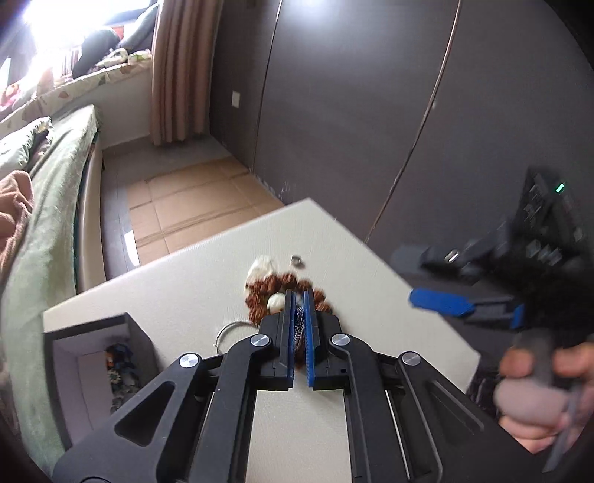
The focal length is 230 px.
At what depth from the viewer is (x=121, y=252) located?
0.71 metres

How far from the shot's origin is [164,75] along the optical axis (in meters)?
0.94

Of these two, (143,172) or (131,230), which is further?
(143,172)

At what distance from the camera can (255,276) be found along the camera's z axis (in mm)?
249

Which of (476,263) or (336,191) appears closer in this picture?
(476,263)

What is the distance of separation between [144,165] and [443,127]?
1.50 meters

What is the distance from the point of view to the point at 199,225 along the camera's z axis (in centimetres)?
90.1

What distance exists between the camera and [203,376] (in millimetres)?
64

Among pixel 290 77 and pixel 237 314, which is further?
pixel 290 77

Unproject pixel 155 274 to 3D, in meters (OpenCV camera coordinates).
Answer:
(-0.165, 0.042, 0.226)

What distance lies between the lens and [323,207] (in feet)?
2.89

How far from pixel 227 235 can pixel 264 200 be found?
32.24 inches

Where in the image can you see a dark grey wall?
[371,111]

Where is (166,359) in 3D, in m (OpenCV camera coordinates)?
(-0.123, 0.114, 0.167)

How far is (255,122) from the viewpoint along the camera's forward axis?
3.404ft

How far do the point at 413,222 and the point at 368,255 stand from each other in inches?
15.13

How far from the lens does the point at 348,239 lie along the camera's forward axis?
322 millimetres

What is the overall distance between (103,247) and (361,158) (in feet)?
3.47

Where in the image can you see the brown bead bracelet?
[281, 282]

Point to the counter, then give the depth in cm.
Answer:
[371, 268], 29.2 cm
